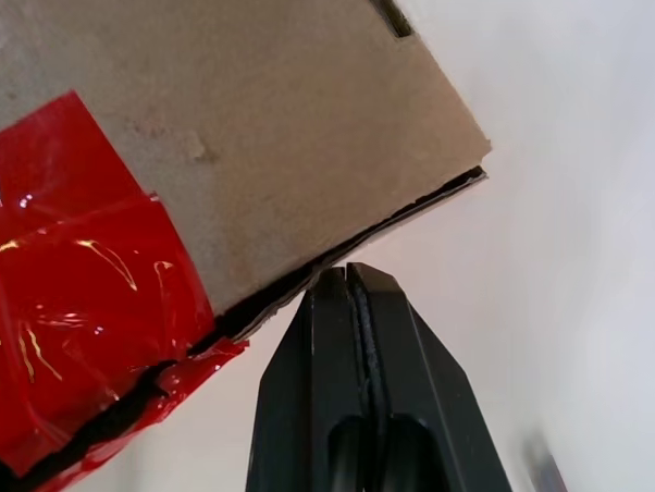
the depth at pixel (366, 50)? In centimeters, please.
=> 9.4 centimeters
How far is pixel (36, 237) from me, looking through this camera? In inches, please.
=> 2.9 inches
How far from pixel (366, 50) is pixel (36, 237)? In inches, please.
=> 3.0 inches
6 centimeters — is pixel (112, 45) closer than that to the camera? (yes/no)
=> no
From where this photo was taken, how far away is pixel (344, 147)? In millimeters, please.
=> 89 millimeters
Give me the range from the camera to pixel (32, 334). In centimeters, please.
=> 7.0 centimeters
